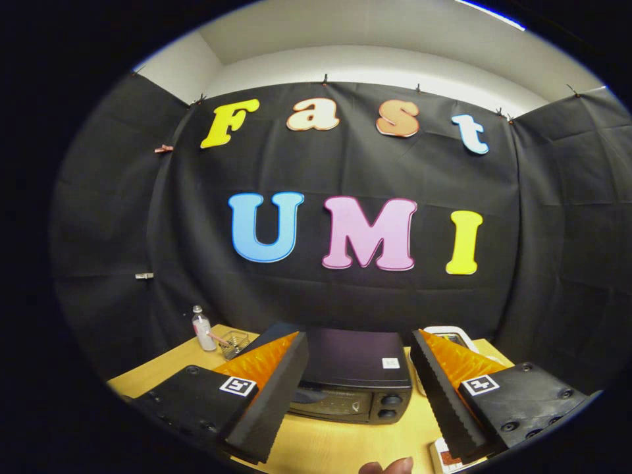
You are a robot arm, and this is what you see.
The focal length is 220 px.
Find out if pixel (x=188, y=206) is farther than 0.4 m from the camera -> yes
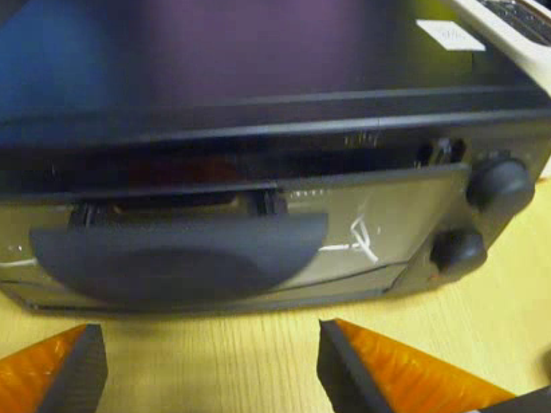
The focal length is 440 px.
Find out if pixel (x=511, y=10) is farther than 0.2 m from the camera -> yes
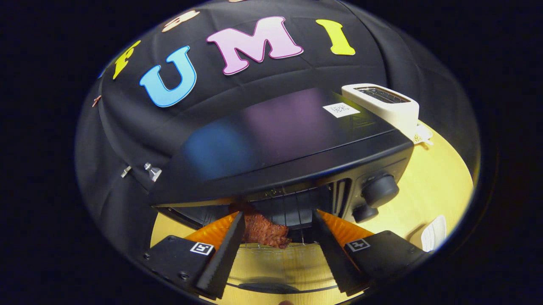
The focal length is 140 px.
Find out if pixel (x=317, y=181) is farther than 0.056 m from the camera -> yes
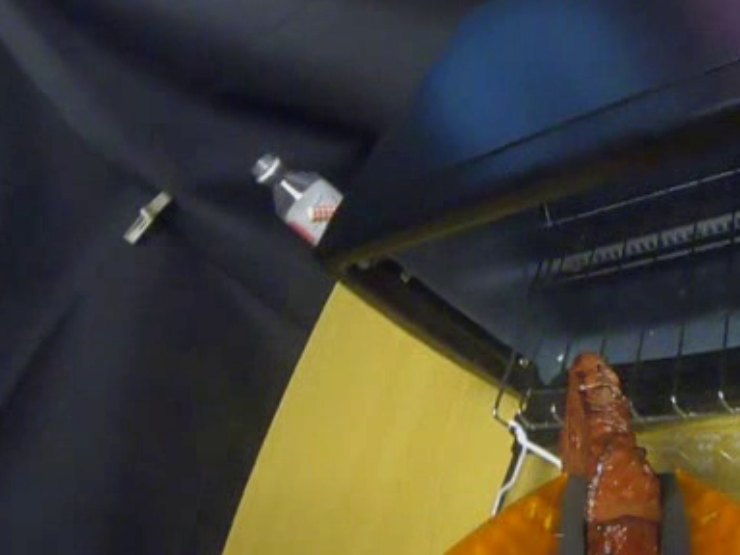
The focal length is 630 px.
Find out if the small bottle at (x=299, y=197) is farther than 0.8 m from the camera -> no
